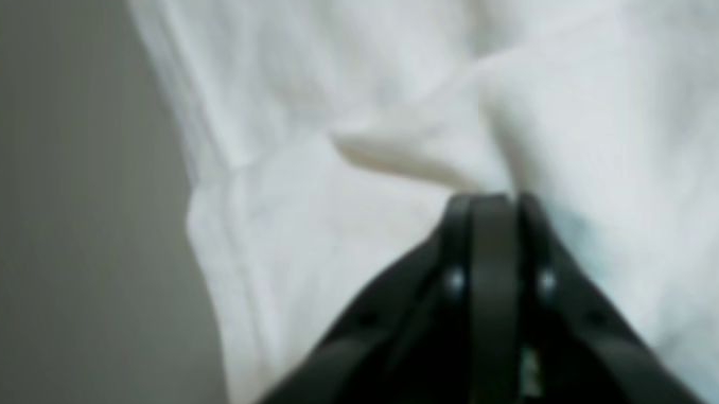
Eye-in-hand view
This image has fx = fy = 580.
Input: What's the range from the camera to the spot at pixel (292, 317)? Answer in a sentence.
Output: The spot at pixel (292, 317) sits 6.1 inches from the camera.
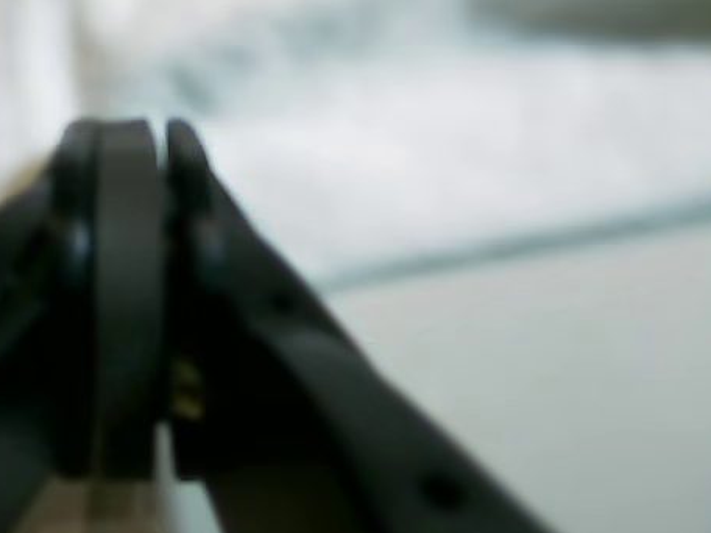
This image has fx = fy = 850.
Input: What's the range from the camera to the spot at pixel (689, 310)? Answer in a sentence.
Output: The spot at pixel (689, 310) sits 4.6 inches from the camera.
